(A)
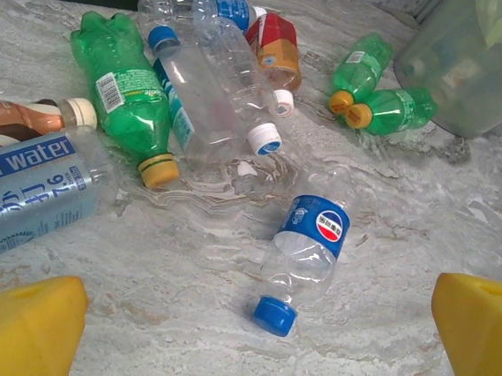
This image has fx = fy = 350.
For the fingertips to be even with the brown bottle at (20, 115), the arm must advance 0.166m.
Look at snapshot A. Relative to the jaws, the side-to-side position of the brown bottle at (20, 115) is 0.170m to the left.
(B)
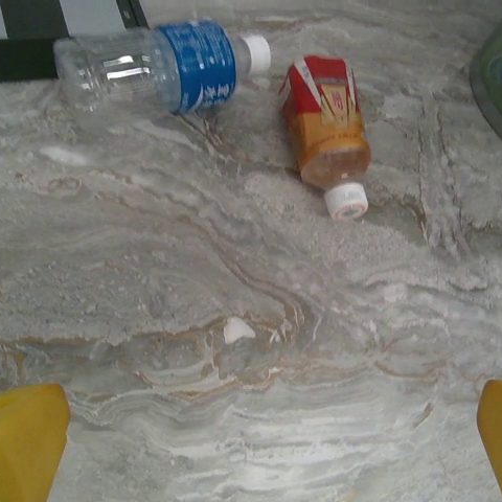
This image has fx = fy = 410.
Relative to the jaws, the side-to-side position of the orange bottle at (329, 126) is 0.043m to the right.
